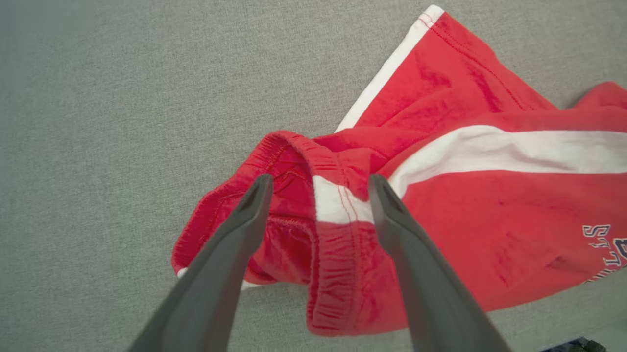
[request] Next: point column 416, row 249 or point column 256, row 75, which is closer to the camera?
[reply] point column 416, row 249
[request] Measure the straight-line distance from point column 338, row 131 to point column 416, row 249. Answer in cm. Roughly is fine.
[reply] 13
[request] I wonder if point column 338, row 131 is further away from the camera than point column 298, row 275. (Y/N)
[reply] Y
